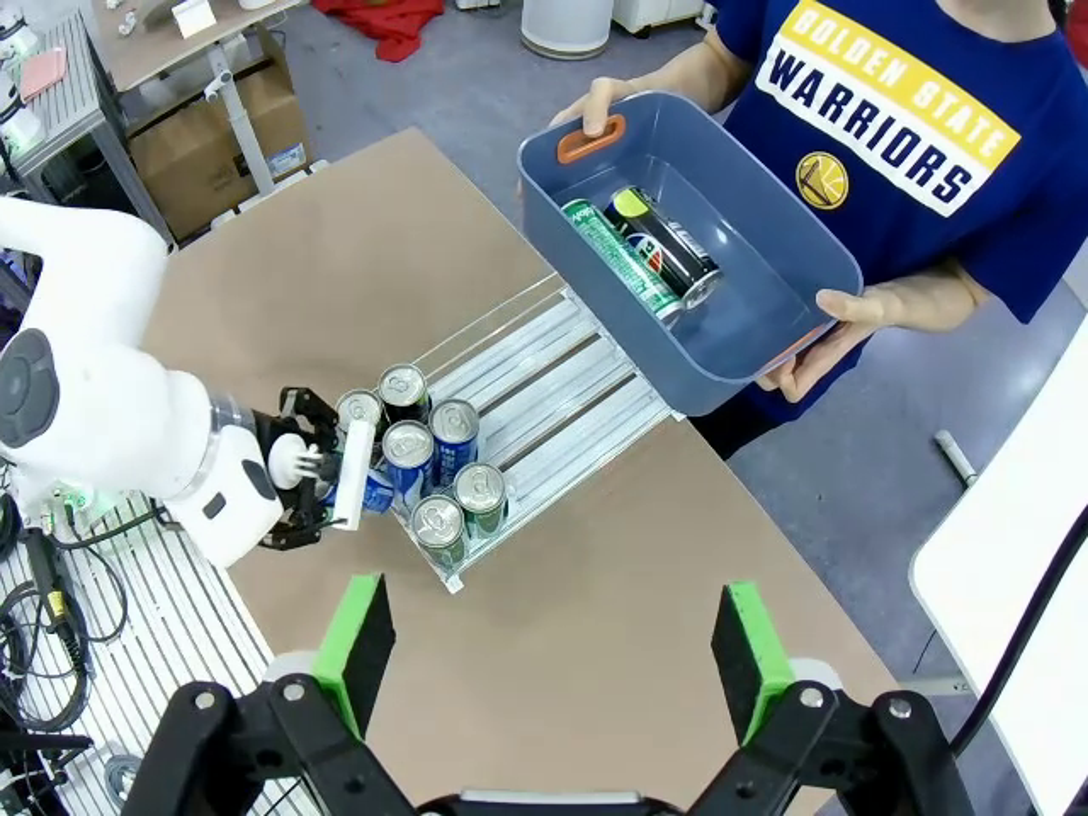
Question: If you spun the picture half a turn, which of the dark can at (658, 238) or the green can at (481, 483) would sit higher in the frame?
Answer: the green can

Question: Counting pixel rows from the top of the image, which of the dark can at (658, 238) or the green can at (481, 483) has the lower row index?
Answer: the dark can

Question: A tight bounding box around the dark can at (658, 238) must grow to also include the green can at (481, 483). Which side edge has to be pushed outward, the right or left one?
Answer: left

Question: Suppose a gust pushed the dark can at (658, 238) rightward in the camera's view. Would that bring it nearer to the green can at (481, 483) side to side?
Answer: no

